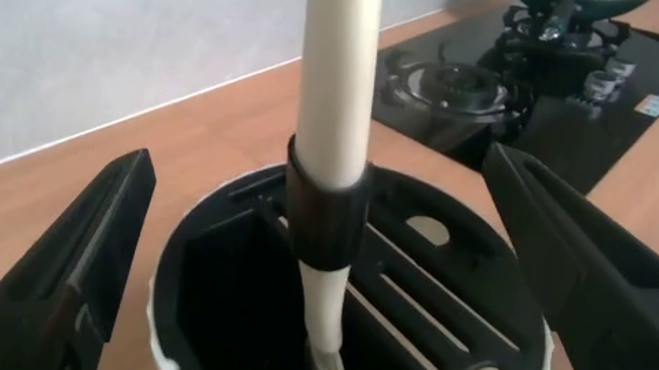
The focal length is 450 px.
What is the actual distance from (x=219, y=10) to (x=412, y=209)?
0.52 metres

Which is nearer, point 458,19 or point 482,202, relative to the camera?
point 482,202

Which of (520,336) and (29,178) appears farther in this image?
(29,178)

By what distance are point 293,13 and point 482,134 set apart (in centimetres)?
34.8

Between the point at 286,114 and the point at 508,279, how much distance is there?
493 millimetres

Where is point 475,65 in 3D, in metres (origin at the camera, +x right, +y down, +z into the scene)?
(0.216, -0.180, 0.686)

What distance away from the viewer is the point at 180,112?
603 millimetres

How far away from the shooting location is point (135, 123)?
1.870 ft

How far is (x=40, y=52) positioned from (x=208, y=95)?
0.763 feet

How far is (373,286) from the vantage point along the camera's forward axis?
0.507 feet

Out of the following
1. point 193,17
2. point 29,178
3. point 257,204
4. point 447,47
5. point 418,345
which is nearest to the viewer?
point 418,345

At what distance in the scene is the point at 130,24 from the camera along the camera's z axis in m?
0.52

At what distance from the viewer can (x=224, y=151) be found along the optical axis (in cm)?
53.3

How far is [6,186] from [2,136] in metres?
0.07

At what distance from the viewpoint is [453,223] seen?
176 millimetres

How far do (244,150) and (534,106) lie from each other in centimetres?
40.1

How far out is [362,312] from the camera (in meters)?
0.15

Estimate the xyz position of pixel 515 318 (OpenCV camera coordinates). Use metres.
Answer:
(0.058, 0.042, 0.146)

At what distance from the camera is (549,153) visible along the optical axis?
1.816ft

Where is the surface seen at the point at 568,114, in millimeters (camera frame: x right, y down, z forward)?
(318, -94, 623)

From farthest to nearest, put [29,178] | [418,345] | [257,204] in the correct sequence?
[29,178]
[257,204]
[418,345]

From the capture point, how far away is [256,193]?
0.20m

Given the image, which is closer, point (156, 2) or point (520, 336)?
point (520, 336)
